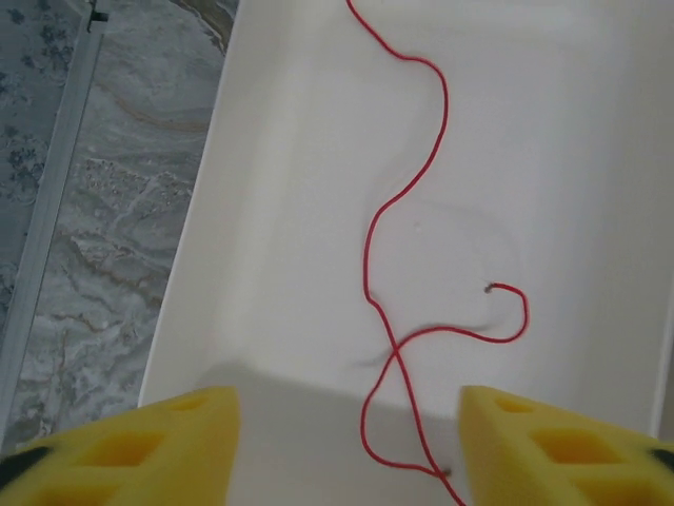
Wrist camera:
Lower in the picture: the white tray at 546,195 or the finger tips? the finger tips
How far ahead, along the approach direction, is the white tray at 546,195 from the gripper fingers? 20 cm
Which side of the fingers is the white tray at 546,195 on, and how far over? 13 cm right
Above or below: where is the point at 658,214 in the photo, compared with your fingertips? above
